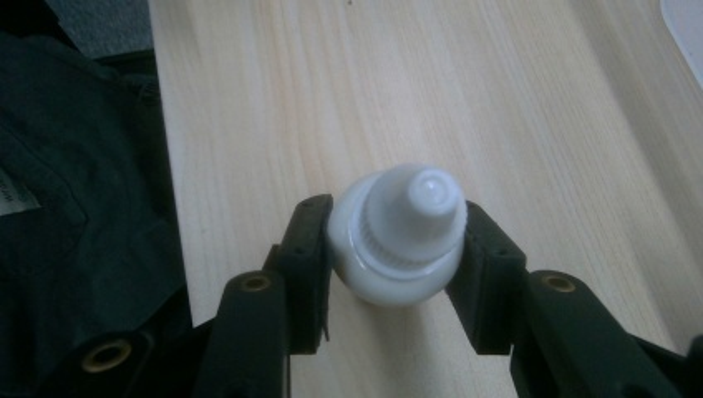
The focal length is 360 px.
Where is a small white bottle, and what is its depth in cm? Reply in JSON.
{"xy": [397, 226], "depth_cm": 7.2}
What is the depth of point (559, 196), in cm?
13.5
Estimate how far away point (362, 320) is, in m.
0.125
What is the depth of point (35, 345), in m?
0.181
